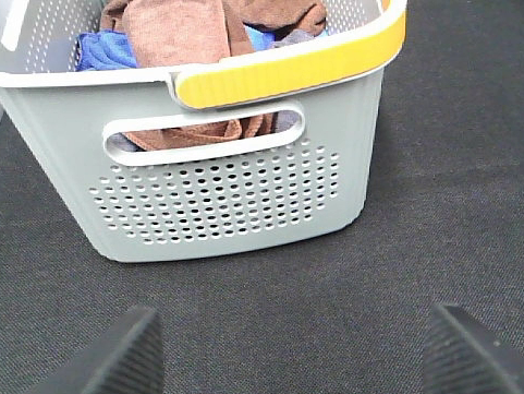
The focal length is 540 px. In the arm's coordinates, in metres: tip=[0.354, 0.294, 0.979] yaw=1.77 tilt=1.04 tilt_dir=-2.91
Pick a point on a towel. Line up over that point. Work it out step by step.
Towel: pixel (180, 20)
Spot straight below the gripper: below the image
Offset right in the image ≈ -0.097 m
Offset up in the image ≈ 0.362 m
Image right, in the arm's axes = (cos(yaw), sin(yaw)) = (cos(1.77), sin(1.77)) = (-0.198, 0.980)
Image up, in the arm's axes = (-sin(yaw), cos(yaw)) = (-0.980, -0.198)
Move = offset right * image right + offset up * image up = -0.097 * (-0.198, 0.980) + 0.362 * (-0.980, -0.198) = (-0.336, -0.167) m
New position = tip + move = (0.354, 0.294) + (-0.336, -0.167) = (0.018, 0.127) m
Distance to move = sqrt((-0.336)^2 + (-0.167)^2) = 0.375 m
Already lined up (within 0.02 m)? 0.375 >= 0.02, so no
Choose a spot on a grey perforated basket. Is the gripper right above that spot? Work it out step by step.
Grey perforated basket: pixel (217, 182)
Spot straight below the gripper: below the image
Offset right in the image ≈ -0.053 m
Offset up in the image ≈ 0.184 m
Image right, in the arm's axes = (cos(yaw), sin(yaw)) = (cos(1.77), sin(1.77)) = (-0.198, 0.980)
Image up, in the arm's axes = (-sin(yaw), cos(yaw)) = (-0.980, -0.198)
Move = offset right * image right + offset up * image up = -0.053 * (-0.198, 0.980) + 0.184 * (-0.980, -0.198) = (-0.170, -0.088) m
New position = tip + move = (0.354, 0.294) + (-0.170, -0.088) = (0.184, 0.206) m
Distance to move = sqrt((-0.170)^2 + (-0.088)^2) = 0.191 m
Lined up (within 0.02 m)? 0.191 >= 0.02, so no
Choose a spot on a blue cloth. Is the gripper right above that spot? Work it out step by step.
Blue cloth: pixel (104, 49)
Spot straight below the gripper: below the image
Offset right in the image ≈ -0.173 m
Offset up in the image ≈ 0.365 m
Image right, in the arm's axes = (cos(yaw), sin(yaw)) = (cos(1.77), sin(1.77)) = (-0.198, 0.980)
Image up, in the arm's axes = (-sin(yaw), cos(yaw)) = (-0.980, -0.198)
Move = offset right * image right + offset up * image up = -0.173 * (-0.198, 0.980) + 0.365 * (-0.980, -0.198) = (-0.323, -0.242) m
New position = tip + move = (0.354, 0.294) + (-0.323, -0.242) = (0.031, 0.052) m
Distance to move = sqrt((-0.323)^2 + (-0.242)^2) = 0.404 m
Lined up (within 0.02 m)? 0.404 >= 0.02, so no
